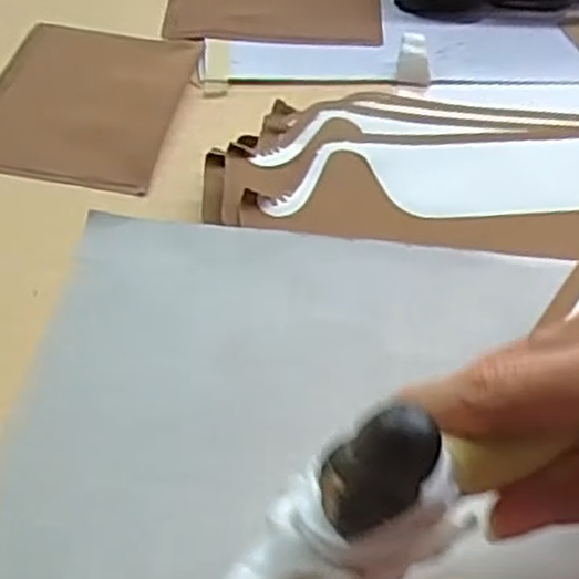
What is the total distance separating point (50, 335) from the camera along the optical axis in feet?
1.09

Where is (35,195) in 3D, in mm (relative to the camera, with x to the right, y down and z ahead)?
(-174, -65, 568)

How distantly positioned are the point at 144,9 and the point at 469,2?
0.28 metres

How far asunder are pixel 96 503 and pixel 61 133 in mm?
392

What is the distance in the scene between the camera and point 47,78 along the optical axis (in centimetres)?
65.0

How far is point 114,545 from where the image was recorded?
0.27 m

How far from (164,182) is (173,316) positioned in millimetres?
263

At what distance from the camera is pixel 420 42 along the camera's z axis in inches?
26.69

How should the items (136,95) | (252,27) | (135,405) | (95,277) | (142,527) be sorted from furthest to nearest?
(252,27) > (136,95) > (95,277) > (135,405) > (142,527)

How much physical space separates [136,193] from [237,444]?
31.0cm

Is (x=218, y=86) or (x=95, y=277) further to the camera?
(x=218, y=86)

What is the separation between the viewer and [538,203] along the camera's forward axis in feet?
1.82

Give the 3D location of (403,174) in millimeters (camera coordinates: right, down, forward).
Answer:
(75, -76, 565)

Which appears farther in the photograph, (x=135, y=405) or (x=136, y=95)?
(x=136, y=95)

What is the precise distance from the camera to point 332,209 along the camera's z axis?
20.85 inches

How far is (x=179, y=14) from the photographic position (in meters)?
0.73

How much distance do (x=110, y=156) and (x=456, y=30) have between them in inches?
12.75

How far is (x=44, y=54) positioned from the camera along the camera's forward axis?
670 millimetres

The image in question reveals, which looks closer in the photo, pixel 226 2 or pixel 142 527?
pixel 142 527

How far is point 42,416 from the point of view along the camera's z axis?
0.30 metres

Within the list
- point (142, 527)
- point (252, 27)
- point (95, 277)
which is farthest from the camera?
point (252, 27)

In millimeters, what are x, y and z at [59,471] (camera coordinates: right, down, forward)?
(-81, 64, 291)

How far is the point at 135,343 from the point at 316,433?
80mm
